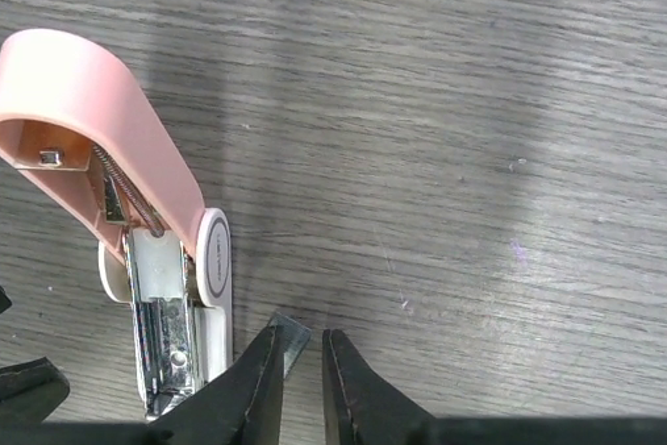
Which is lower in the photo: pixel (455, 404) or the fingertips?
pixel (455, 404)
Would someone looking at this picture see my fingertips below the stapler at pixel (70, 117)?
yes
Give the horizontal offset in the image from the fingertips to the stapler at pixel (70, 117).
0.033 m to the left
